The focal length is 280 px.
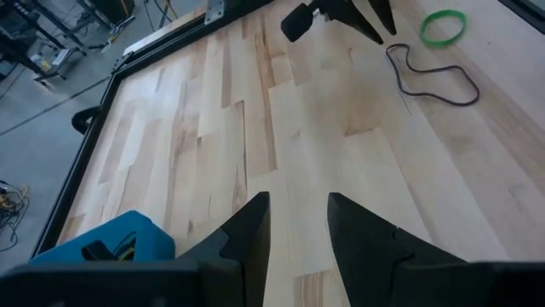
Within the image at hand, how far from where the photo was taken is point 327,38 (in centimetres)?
44.4

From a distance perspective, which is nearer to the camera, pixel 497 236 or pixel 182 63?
pixel 497 236

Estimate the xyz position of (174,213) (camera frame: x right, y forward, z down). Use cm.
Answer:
(-13.9, 37.8, 7.9)

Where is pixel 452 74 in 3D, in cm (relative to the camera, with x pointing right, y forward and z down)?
(20.3, 31.2, -9.3)

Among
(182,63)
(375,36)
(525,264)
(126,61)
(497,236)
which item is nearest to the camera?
(525,264)

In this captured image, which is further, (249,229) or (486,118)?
(486,118)

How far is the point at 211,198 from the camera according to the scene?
36.3 cm

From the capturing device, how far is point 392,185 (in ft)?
0.897

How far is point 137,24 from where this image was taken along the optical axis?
360.7 centimetres

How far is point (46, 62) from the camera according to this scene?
3.512 meters

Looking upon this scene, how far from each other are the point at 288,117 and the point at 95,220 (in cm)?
35.1

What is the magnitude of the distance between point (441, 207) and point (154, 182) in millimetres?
386

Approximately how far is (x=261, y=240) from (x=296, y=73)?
1.258 ft

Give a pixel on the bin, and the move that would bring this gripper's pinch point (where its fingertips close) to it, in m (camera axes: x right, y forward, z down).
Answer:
(107, 243), offset (-0.220, 0.233, 0.090)

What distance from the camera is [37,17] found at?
348.0 cm

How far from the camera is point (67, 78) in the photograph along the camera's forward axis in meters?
3.613

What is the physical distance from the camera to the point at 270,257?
286mm

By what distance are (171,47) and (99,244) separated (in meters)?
0.500
